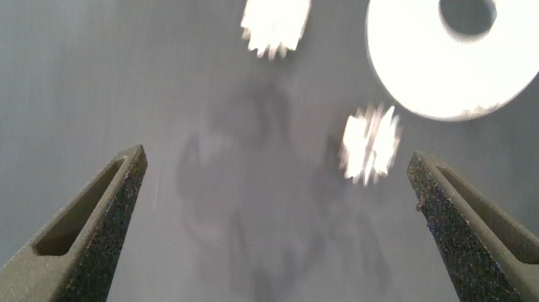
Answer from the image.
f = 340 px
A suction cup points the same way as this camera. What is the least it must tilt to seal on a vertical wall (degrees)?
79
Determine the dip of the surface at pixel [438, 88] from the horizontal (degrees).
1
